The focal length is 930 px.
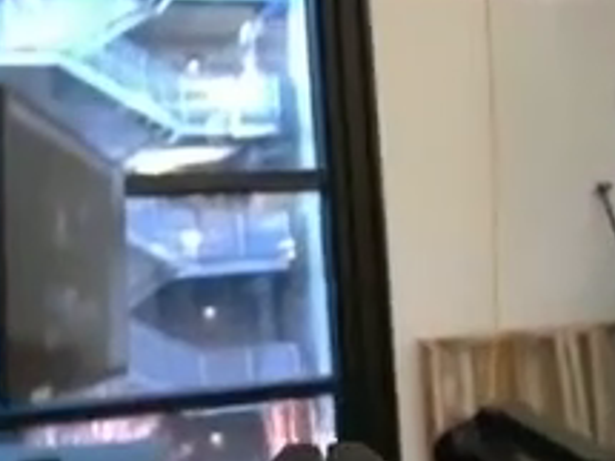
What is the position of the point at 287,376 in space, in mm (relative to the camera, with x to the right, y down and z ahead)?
(-86, 582, 3645)

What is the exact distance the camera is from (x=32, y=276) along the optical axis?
3.611 feet

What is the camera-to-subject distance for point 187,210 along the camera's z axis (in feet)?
11.29

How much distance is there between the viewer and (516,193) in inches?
134.23

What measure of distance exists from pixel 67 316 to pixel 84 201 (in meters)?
0.19

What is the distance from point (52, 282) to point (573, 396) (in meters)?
3.03

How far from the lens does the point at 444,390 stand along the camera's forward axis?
3.66 m

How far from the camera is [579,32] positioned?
134.93 inches

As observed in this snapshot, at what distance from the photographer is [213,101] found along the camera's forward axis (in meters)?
3.39

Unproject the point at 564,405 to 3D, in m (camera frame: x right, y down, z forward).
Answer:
(1.033, 0.713, 3.788)

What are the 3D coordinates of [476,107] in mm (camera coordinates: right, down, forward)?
(580, -421, 3355)

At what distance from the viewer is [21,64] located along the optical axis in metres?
3.18

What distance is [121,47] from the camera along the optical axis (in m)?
3.30

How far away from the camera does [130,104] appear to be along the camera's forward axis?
3304 mm

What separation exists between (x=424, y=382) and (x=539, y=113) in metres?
1.09

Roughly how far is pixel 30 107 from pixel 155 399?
248.8 cm

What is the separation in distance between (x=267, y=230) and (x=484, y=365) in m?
1.02
